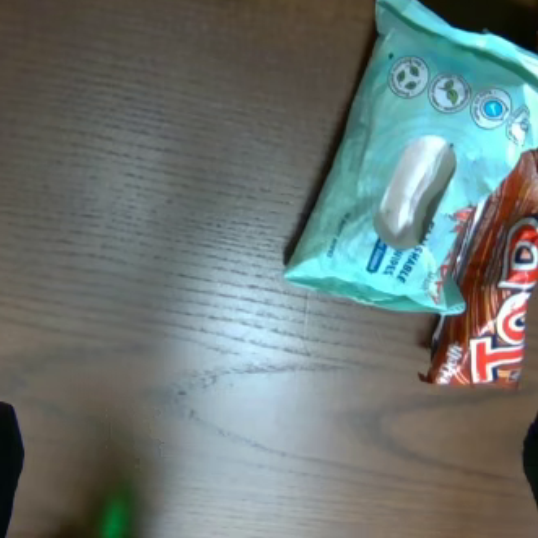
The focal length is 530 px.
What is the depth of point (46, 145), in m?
0.220
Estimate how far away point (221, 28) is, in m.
0.200
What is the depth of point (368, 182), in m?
0.200
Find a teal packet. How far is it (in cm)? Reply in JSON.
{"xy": [465, 99], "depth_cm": 17.9}
